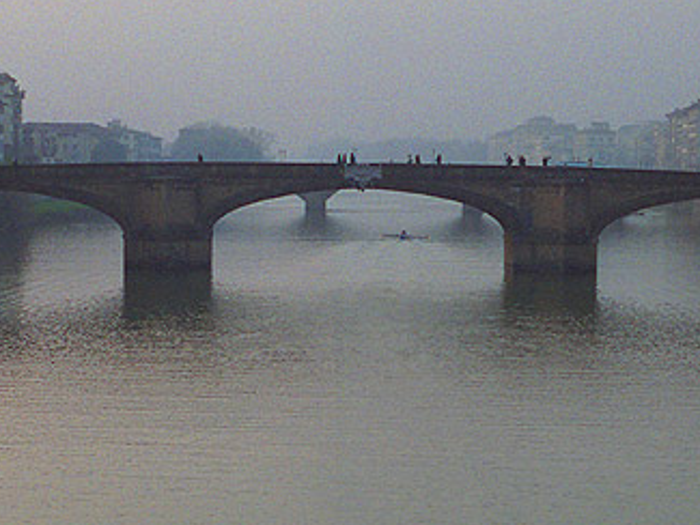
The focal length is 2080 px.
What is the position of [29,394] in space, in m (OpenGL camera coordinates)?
(-7.71, -3.19, -49.90)

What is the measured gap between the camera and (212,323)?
2753 inches

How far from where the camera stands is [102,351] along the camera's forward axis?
6046 cm

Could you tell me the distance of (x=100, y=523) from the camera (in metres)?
33.5

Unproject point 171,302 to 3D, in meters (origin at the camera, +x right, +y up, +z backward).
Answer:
(-6.75, -1.51, -78.48)

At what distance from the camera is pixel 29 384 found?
52.2 meters

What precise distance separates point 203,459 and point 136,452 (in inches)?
67.0

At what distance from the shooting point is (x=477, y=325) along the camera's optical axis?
69792mm

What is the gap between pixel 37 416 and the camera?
151ft

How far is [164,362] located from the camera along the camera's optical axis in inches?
2252

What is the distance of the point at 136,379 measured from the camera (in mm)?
53161

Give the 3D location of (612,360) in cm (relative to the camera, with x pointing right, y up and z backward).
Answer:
(743, -277, -5856)

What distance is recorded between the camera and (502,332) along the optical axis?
67.4 m

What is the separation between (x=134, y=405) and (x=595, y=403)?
35.4 ft
